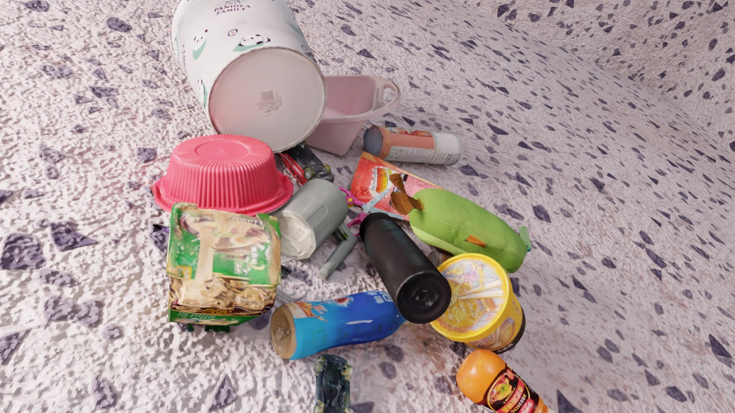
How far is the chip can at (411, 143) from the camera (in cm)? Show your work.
Edges: (363, 141), (461, 152)
Real span parallel to the image plane ≈ 20.4 cm
Apparent span = √((461 − 363)² + (152 − 141)²) = 99 px
Focal length ≈ 530 px
Distance from the camera = focal length × real span / apparent span = 530 × 20.4 / 99 = 109.2 cm
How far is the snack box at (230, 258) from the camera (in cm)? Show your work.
Edges: (222, 210), (222, 331)
Real span parallel to the image plane ≈ 13.4 cm
Apparent span = 331 − 210 = 121 px
Distance from the camera = focal length × real span / apparent span = 530 × 13.4 / 121 = 58.7 cm
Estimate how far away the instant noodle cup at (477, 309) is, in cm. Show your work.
Edges: (477, 253), (477, 348)
Real span parallel to the image plane ≈ 13.0 cm
Apparent span = 348 − 253 = 95 px
Distance from the camera = focal length × real span / apparent span = 530 × 13.0 / 95 = 72.5 cm
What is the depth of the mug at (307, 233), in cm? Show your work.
Edges: (322, 178), (322, 278)
Real span parallel to the image plane ≈ 14.4 cm
Apparent span = 278 − 178 = 100 px
Distance from the camera = focal length × real span / apparent span = 530 × 14.4 / 100 = 76.3 cm
